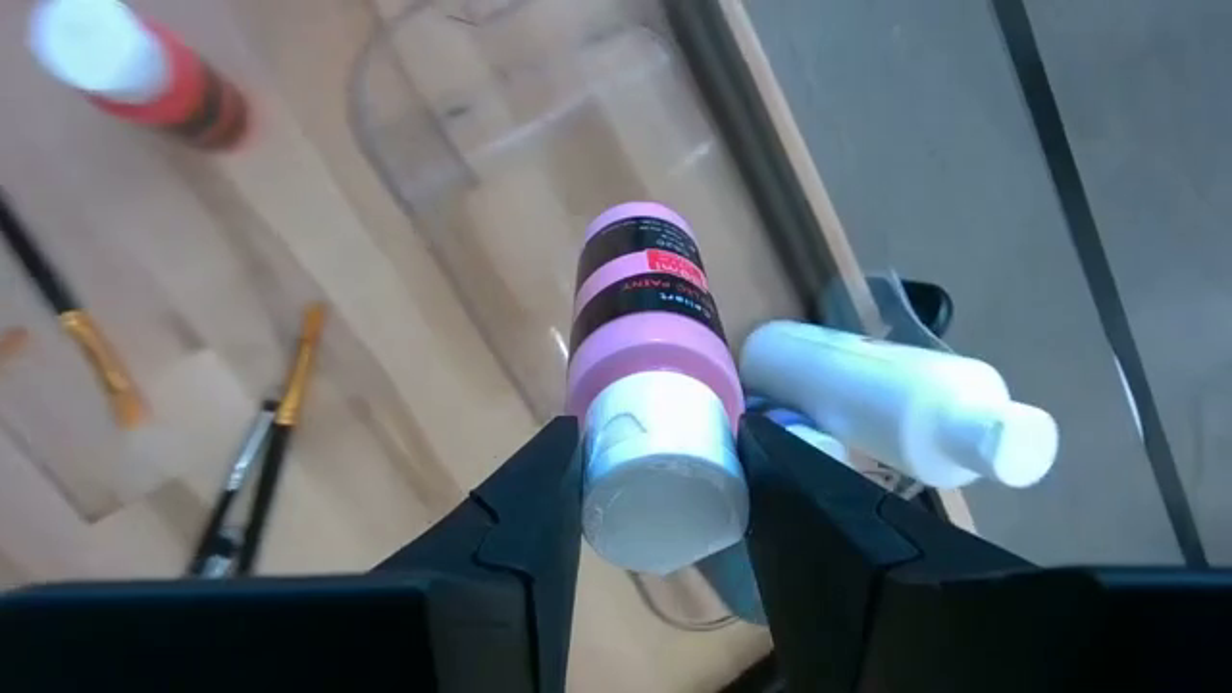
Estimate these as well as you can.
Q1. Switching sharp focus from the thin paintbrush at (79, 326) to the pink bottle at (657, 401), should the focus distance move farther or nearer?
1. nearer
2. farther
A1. 1. nearer

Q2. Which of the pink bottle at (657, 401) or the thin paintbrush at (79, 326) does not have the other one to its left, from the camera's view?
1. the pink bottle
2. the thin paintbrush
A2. 2. the thin paintbrush

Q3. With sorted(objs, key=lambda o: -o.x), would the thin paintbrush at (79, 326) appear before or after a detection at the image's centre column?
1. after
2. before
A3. 1. after

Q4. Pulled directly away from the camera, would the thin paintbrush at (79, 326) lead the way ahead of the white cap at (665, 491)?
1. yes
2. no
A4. 1. yes

